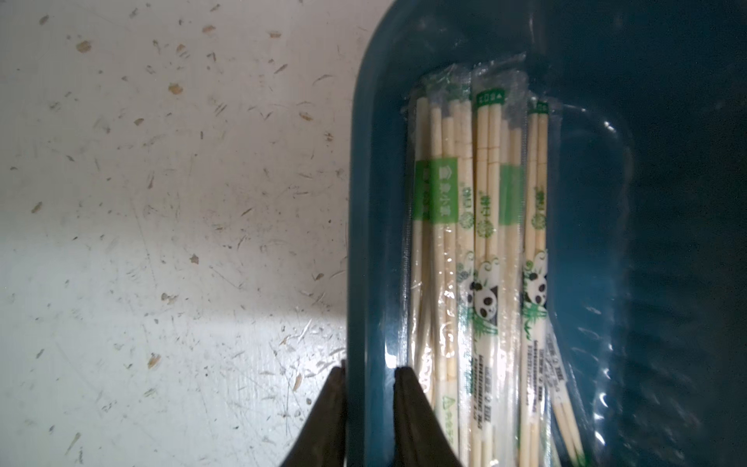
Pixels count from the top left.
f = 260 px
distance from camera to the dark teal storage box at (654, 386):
13.5 cm
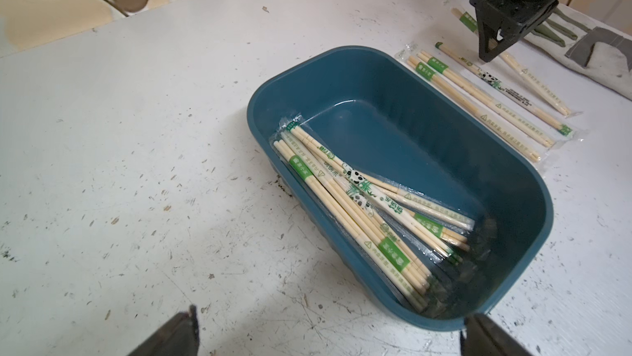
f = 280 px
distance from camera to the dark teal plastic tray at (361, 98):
33.7 cm
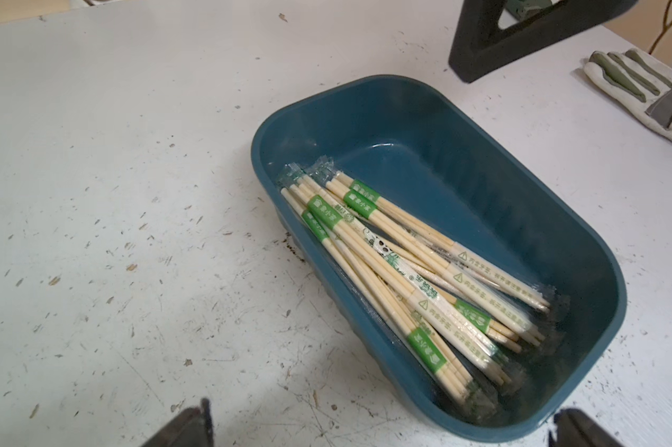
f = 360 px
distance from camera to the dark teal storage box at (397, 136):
35.4 cm
